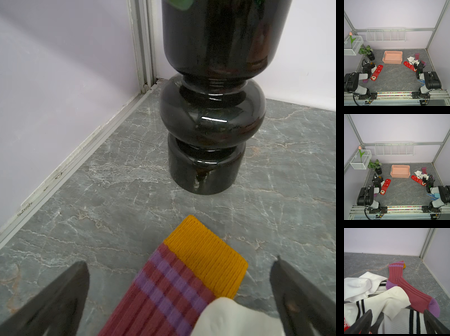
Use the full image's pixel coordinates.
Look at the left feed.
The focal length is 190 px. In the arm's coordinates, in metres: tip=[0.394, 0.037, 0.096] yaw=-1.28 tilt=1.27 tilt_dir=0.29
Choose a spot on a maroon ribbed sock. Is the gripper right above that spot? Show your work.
Maroon ribbed sock: pixel (166, 293)
Spot straight below the gripper: (175, 308)
Offset right in the image ≈ -0.006 m
Offset up in the image ≈ 0.010 m
Image right, in the arm's axes = (cos(yaw), sin(yaw)) = (cos(-1.28), sin(-1.28)) = (0.287, -0.958)
Image up, in the arm's axes = (-sin(yaw), cos(yaw)) = (0.958, 0.287)
Move = offset right · image right + offset up · image up = -0.006 · (0.287, -0.958) + 0.010 · (0.958, 0.287) = (0.008, 0.009) m
New position = tip + move = (0.394, 0.037) + (0.008, 0.009) = (0.402, 0.046) m
Length of the move = √(0.008² + 0.009²) = 0.012 m
Lined up (within 0.02 m)? 0.012 < 0.02, so yes
